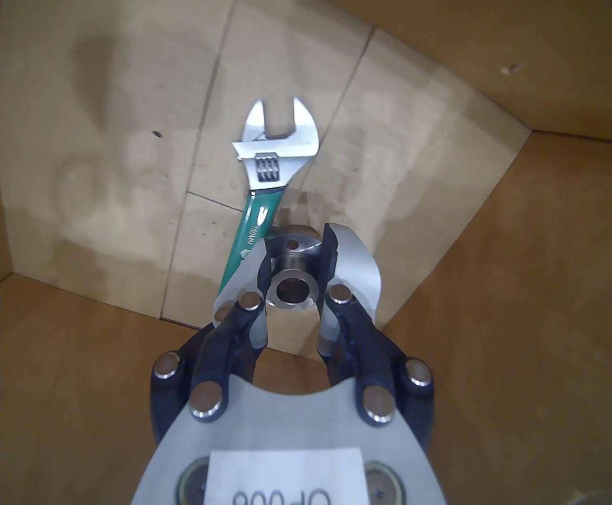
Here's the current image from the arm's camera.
Query: What's the distance from my viewpoint to the metal bushing at (288, 288)?
1. 20.0 cm
2. 12.5 cm
Result: 2
Query: How far into the scene is the green-handled wrench at (267, 162), counting from the camera?
1. 8.9 cm
2. 12.6 cm
Result: 2
Query: What depth does the camera see the cardboard box at (95, 143) at?
1. 3.5 cm
2. 1.8 cm
3. 6.6 cm
4. 12.6 cm
Result: 4
Query: Check if the spot at pixel (344, 137) is closer to camera than the spot at pixel (414, 278).
1. Yes
2. No
Result: 1
Query: How far into the scene is the spot at pixel (539, 136), counting from the camera?
1. 20.1 cm
2. 12.1 cm
Result: 2
Query: Compute the depth of the spot at pixel (117, 292) in camera coordinates.
1. 29.1 cm
2. 17.3 cm
3. 10.4 cm
4. 48.7 cm
Result: 2
Query: Say the depth of the spot at pixel (388, 86).
1. 11.5 cm
2. 25.0 cm
Result: 1
